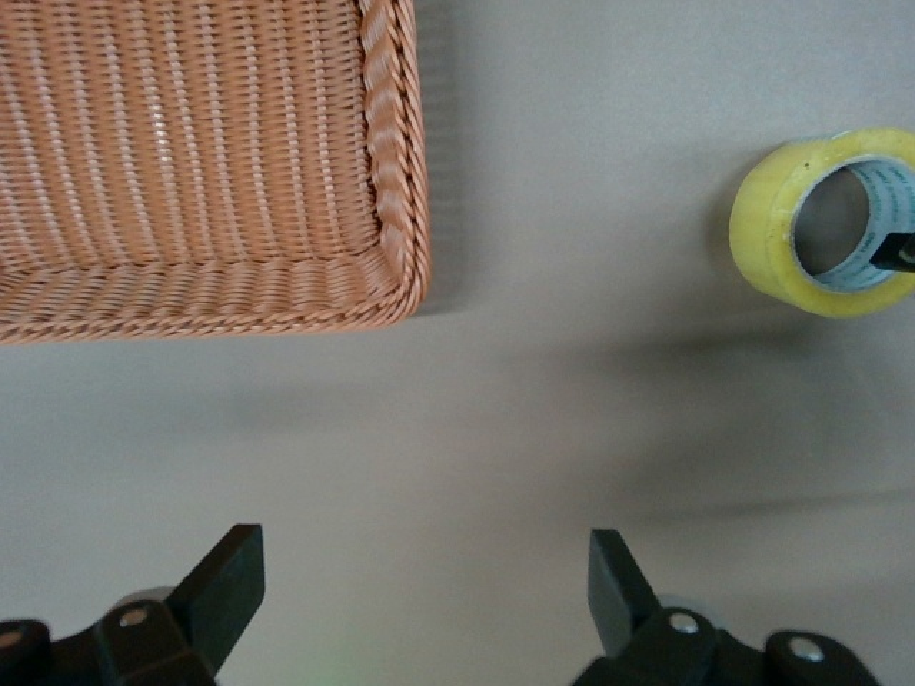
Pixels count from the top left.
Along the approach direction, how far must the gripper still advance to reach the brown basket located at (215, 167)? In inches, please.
8.3
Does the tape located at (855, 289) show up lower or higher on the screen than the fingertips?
higher
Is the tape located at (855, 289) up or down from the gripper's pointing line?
up
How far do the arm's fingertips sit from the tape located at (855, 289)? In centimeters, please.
32.9
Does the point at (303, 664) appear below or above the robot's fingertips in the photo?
below
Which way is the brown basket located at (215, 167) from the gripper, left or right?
left
